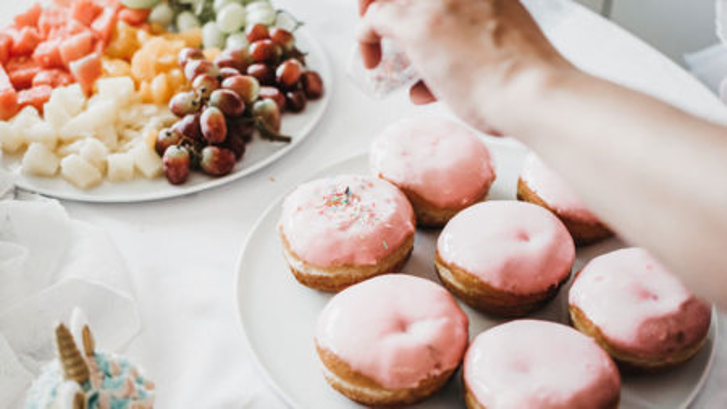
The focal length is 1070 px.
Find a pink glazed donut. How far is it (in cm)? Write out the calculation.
Pixel: (391, 340)
Endpoints: (319, 354), (467, 324)
Size in the image = sqrt((467 - 319)^2 + (354 - 324)^2) = 151 px
Physical size ≈ 8.4 cm
Distance from the camera = focal length * physical size / size in the image = 1070 * 8.4 / 151 = 59.5 cm
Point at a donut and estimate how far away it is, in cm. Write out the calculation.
Pixel: (638, 311)
Endpoints: (577, 275), (700, 346)
Size in the image = sqrt((700 - 577)^2 + (346 - 275)^2) = 142 px
Physical size ≈ 8.0 cm
Distance from the camera = focal length * physical size / size in the image = 1070 * 8.0 / 142 = 60.3 cm
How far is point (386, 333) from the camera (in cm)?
59.1
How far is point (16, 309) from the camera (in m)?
0.609
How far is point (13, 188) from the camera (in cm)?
72.8
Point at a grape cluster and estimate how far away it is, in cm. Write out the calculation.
Pixel: (235, 102)
Endpoints: (163, 165), (296, 49)
Size in the image = sqrt((296 - 163)^2 + (165 - 49)^2) = 176 px
Physical size ≈ 12.8 cm
Distance from the camera = focal length * physical size / size in the image = 1070 * 12.8 / 176 = 77.8 cm
